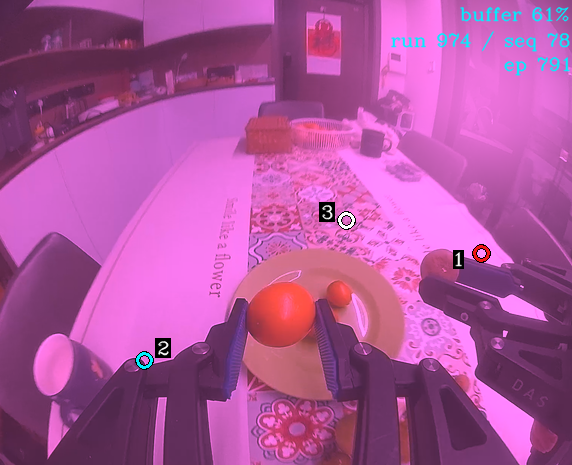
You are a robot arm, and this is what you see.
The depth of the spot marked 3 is 45 centimetres.
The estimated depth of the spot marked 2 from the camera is 22 centimetres.
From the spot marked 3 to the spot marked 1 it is 32 centimetres.
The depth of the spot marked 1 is 38 centimetres.
